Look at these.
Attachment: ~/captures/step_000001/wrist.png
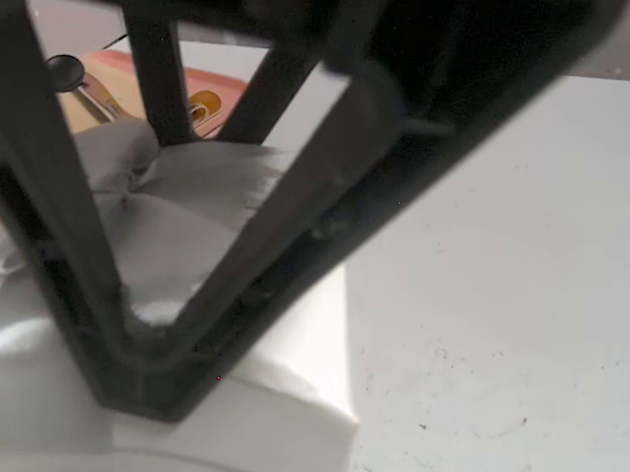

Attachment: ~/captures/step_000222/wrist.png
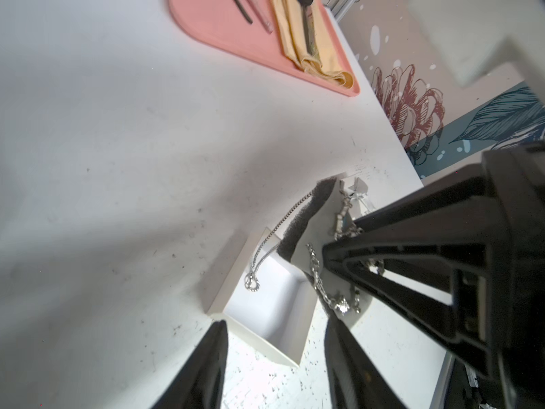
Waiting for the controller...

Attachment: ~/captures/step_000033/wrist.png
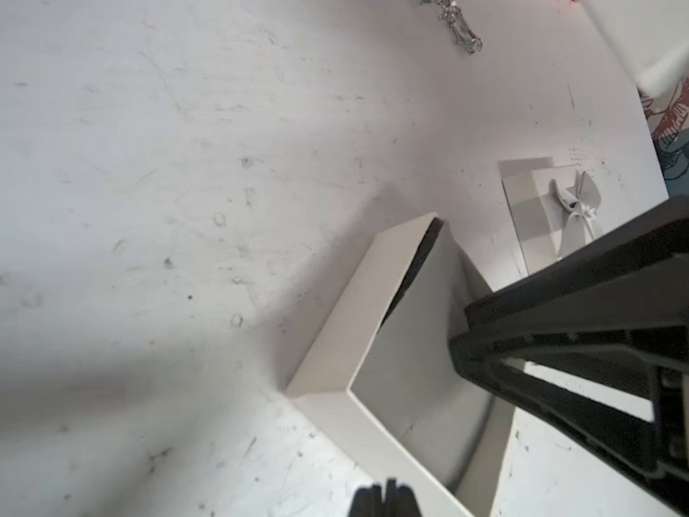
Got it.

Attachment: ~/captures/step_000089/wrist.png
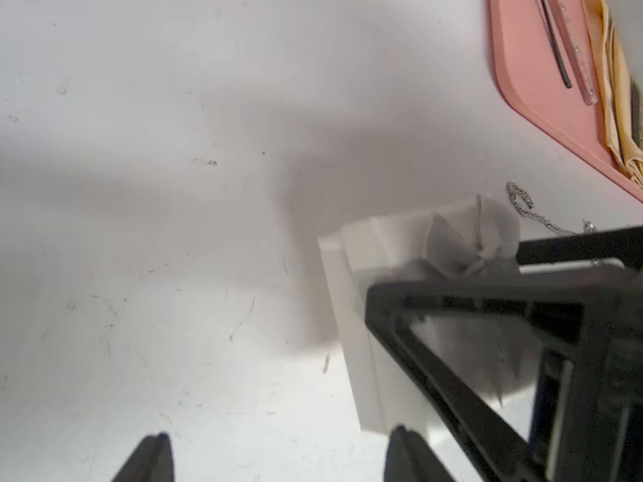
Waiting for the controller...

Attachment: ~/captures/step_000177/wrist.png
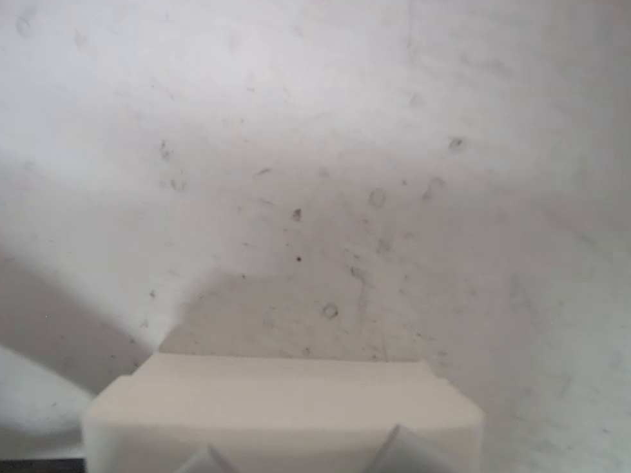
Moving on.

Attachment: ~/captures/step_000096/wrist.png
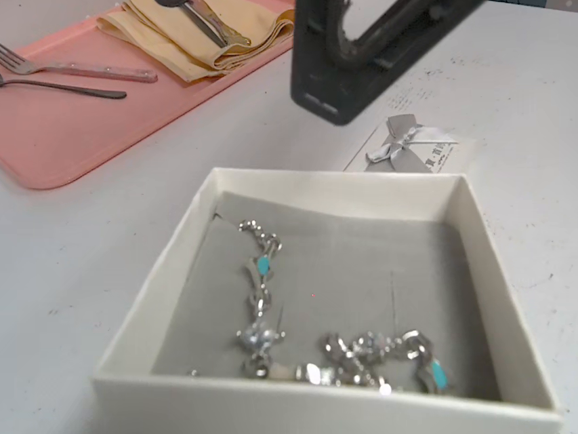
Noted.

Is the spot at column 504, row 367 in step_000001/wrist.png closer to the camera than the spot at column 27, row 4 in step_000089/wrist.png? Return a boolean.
false
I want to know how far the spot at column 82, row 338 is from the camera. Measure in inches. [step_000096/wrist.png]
around 11.1 inches
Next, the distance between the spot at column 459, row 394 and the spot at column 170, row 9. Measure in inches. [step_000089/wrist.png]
around 7.9 inches
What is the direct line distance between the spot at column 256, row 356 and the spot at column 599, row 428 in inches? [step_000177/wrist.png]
around 3.6 inches
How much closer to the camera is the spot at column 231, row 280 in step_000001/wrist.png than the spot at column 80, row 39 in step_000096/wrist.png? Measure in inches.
19.9 inches
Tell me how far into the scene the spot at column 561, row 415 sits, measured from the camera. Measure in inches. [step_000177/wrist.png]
around 4.5 inches
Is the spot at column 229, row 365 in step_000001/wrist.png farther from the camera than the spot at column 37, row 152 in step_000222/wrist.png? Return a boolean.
false
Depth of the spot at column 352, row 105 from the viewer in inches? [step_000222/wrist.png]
around 18.2 inches
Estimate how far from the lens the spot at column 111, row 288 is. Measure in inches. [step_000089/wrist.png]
around 6.6 inches
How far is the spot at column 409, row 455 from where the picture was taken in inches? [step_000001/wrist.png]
around 11.0 inches
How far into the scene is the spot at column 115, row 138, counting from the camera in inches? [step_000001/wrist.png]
around 4.6 inches
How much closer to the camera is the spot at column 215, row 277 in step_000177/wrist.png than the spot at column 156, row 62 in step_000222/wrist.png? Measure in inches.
4.6 inches
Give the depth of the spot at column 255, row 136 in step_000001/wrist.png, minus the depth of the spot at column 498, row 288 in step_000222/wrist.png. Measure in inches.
2.5 inches
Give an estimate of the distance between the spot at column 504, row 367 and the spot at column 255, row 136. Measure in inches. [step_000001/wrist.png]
around 9.1 inches
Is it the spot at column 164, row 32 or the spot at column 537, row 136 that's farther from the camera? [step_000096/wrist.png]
the spot at column 164, row 32
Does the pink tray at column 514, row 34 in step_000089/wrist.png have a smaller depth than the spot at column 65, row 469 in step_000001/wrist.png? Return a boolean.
false
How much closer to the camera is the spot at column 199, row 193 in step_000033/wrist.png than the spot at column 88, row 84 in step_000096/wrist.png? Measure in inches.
13.9 inches
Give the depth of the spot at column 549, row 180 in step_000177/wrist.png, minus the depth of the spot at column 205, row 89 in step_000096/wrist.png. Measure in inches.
-13.1 inches
